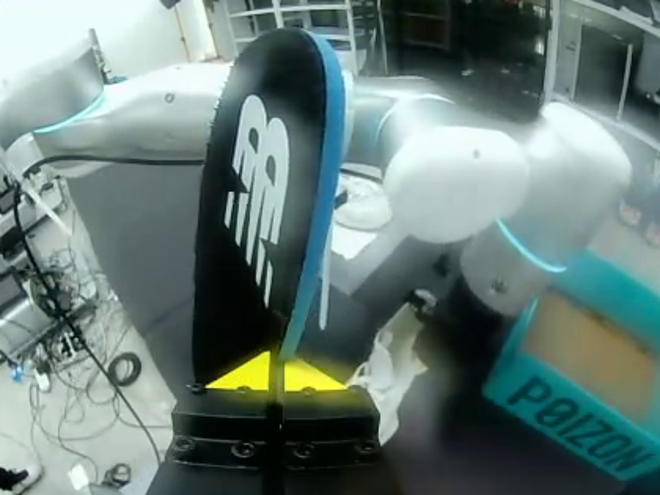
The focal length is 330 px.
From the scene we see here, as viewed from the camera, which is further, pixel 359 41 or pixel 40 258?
pixel 359 41

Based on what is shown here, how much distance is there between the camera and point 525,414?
0.426m

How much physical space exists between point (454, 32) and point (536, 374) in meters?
5.380

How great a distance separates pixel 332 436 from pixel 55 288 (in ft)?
7.593

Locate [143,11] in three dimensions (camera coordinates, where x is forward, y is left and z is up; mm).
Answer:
(3111, 2392, 3208)

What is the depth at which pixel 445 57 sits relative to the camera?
447.9 cm

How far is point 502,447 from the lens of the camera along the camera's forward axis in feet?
1.369

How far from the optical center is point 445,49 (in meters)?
4.479

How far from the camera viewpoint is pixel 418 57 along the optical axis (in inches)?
178.49

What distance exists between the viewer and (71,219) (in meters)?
2.392

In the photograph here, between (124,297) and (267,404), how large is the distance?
780mm

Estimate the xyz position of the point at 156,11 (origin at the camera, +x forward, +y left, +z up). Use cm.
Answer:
(324.3, 226.6, 326.5)

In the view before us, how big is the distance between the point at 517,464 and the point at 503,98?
4.049 metres

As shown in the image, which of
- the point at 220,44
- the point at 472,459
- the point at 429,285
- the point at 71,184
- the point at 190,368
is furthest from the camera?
the point at 220,44

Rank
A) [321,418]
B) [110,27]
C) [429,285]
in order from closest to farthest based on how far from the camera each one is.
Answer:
[321,418]
[429,285]
[110,27]

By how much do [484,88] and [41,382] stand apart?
16.568ft

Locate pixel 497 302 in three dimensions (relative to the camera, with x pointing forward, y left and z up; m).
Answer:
(0.285, -0.161, -0.053)

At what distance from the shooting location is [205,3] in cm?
365.7

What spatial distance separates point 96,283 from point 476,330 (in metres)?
2.196

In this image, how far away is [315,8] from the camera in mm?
3001

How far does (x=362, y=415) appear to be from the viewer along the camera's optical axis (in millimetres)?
79

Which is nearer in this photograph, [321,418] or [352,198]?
[321,418]

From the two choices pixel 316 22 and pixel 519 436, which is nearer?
pixel 519 436
